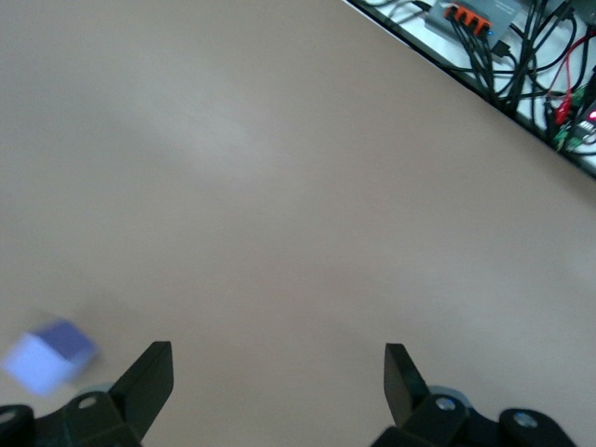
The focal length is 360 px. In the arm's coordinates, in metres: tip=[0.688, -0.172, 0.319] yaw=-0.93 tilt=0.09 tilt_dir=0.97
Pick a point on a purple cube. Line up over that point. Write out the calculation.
Purple cube: at (48, 356)
Spot straight below the gripper: (300, 272)
Gap right in the picture ≈ -0.318 m
Gap up in the picture ≈ -0.095 m
Picture right, in the arm's axes = (cos(yaw), sin(yaw)) = (cos(-0.93), sin(-0.93)) = (0.598, -0.802)
Picture up, in the arm's axes = (-sin(yaw), cos(yaw)) = (0.802, 0.598)
Move = gap right × picture right + gap up × picture up = -0.318 × (0.598, -0.802) + (-0.095) × (0.802, 0.598) = (-0.266, 0.198) m
New position = tip + move = (0.688, -0.172) + (-0.266, 0.198) = (0.422, 0.026) m
Length of the move = √((-0.266)² + 0.198²) = 0.332 m
Lined up to begin with (within 0.02 m)? 0.332 ≥ 0.02, so no
